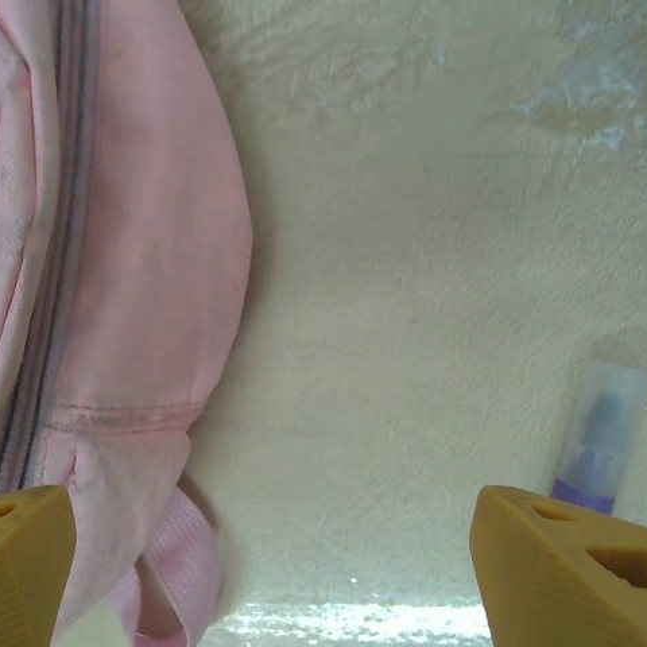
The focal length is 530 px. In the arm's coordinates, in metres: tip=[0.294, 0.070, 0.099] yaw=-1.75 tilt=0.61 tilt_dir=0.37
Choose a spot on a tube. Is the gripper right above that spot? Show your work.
Tube: pixel (601, 430)
Where the gripper would land: (366, 433)
Gap right in the image ≈ 0.068 m
Gap up in the image ≈ 0.005 m
Image right, in the arm's axes = (cos(yaw), sin(yaw)) = (cos(-1.75), sin(-1.75)) = (-0.178, -0.984)
Image up, in the arm's axes = (-sin(yaw), cos(yaw)) = (0.984, -0.178)
Move = gap right * image right + gap up * image up = 0.068 * (-0.178, -0.984) + 0.005 * (0.984, -0.178) = (-0.007, -0.068) m
New position = tip + move = (0.294, 0.070) + (-0.007, -0.068) = (0.287, 0.002) m
Length of the move = sqrt((-0.007)^2 + (-0.068)^2) = 0.068 m
Lined up (within 0.02 m)? 0.068 >= 0.02, so no
